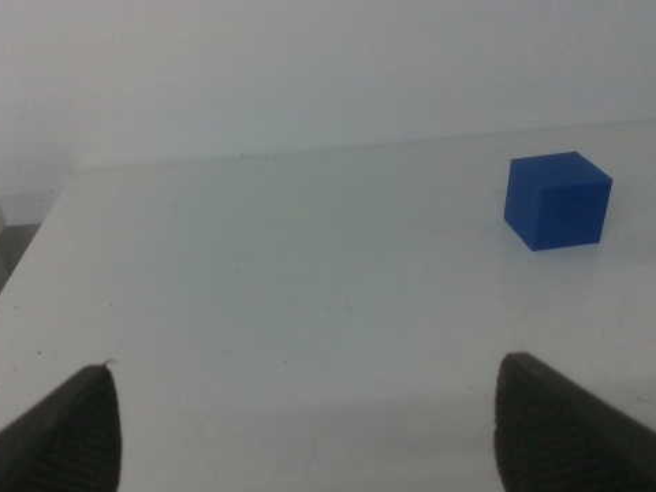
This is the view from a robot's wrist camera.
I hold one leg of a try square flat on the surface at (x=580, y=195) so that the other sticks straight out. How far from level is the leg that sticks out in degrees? 3°
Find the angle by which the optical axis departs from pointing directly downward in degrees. 57°
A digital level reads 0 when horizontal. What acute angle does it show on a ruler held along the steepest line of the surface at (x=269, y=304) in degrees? 0°
